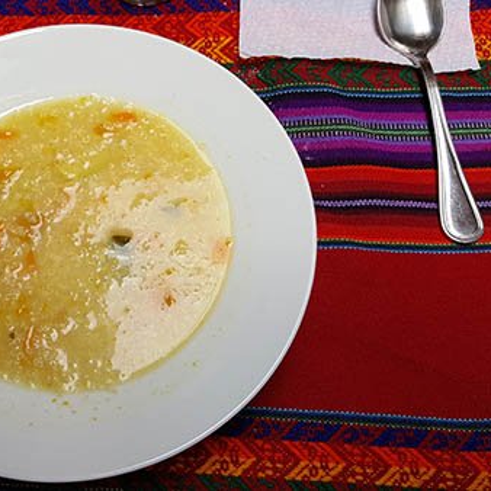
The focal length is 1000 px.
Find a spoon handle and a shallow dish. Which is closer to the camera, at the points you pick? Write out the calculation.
Spoon handle: at (451, 173), depth ≈ 56.8 cm
Shallow dish: at (39, 417), depth ≈ 50.4 cm
Comparison: 50.4 < 56.8
Answer: shallow dish
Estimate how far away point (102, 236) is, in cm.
54.8
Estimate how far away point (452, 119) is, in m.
0.588
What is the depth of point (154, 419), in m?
0.493
